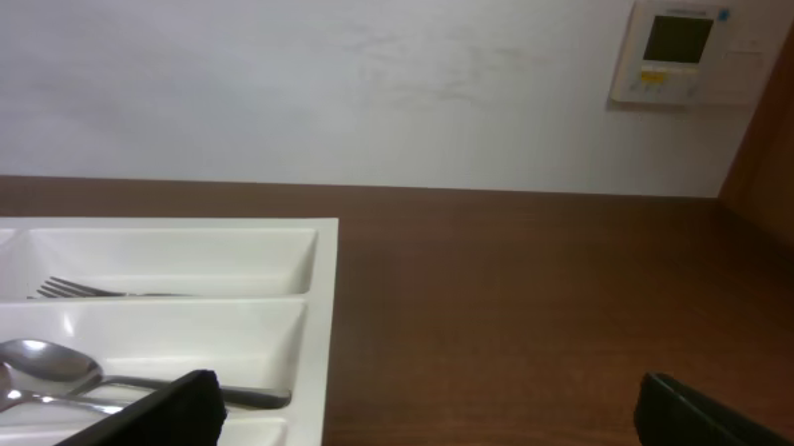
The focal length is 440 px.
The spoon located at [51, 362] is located 12.6 in from the end effector's fingertips.
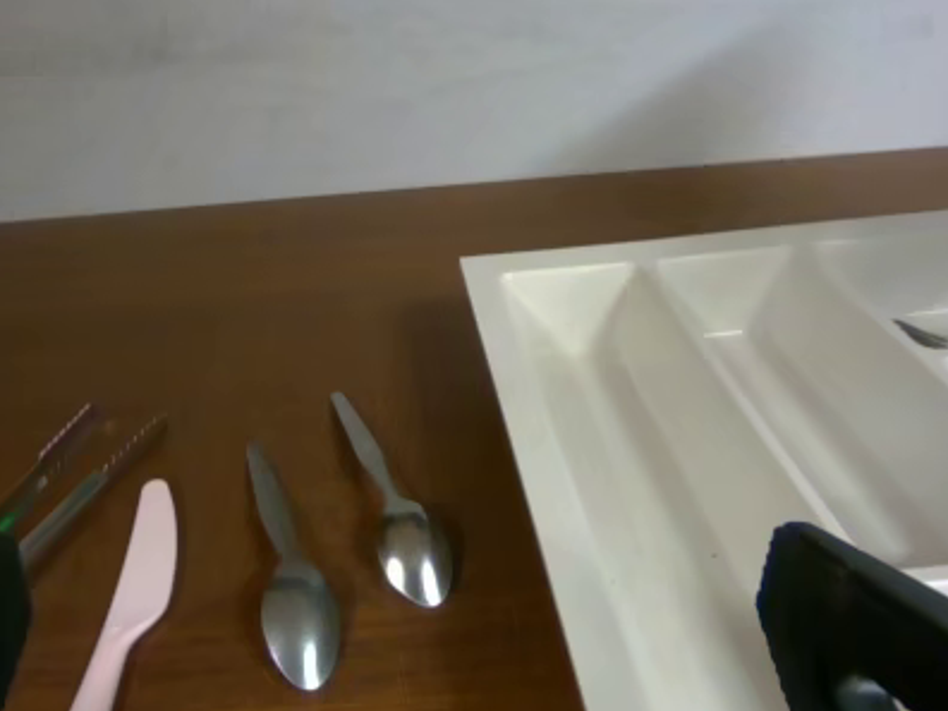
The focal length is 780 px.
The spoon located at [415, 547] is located 8.3 in from the end effector's fingertips.
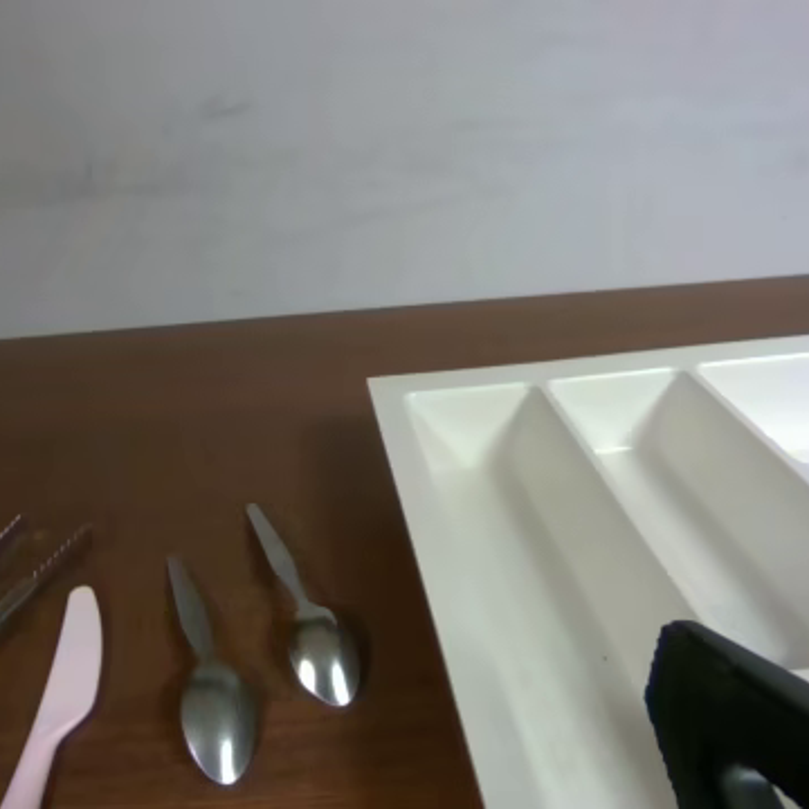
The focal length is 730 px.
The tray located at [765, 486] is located 12.5 in from the end effector's fingertips.
